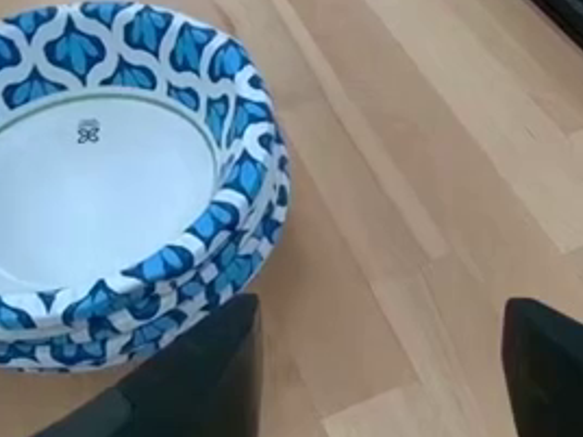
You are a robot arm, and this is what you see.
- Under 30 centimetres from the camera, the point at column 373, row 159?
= No.
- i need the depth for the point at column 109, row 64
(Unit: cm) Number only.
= 36
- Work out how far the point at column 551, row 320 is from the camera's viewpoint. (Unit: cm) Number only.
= 9
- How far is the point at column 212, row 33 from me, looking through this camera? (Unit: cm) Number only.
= 34
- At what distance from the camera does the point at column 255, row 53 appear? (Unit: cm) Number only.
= 45
